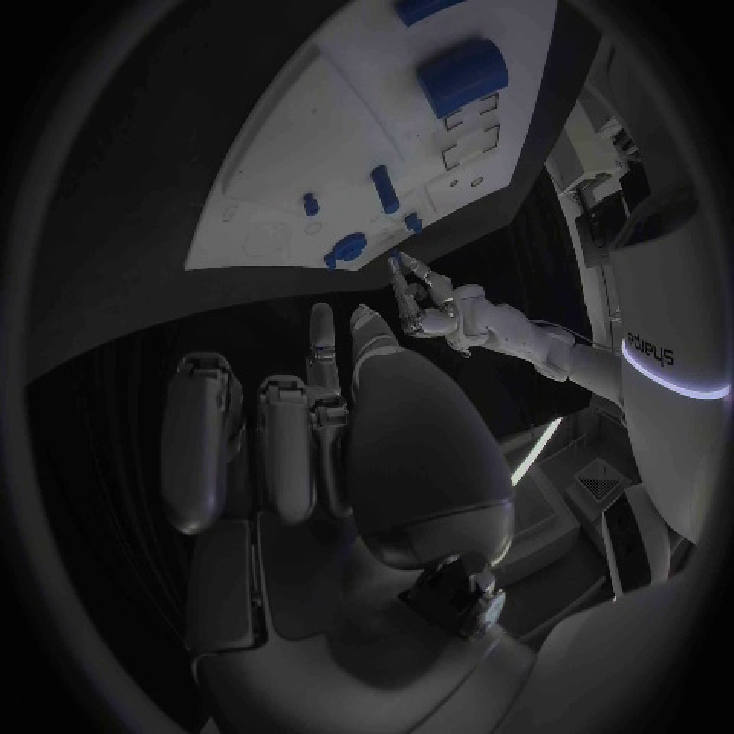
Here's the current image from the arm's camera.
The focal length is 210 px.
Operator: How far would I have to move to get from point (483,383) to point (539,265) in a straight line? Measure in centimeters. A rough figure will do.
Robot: 76 centimeters
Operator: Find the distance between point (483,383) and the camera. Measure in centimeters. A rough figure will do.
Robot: 125 centimeters
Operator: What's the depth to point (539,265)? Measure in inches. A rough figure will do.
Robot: 39 inches
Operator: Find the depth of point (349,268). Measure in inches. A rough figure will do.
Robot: 18 inches
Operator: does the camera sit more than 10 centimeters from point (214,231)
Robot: yes
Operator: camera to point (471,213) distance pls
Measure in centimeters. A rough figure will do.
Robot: 39 centimeters
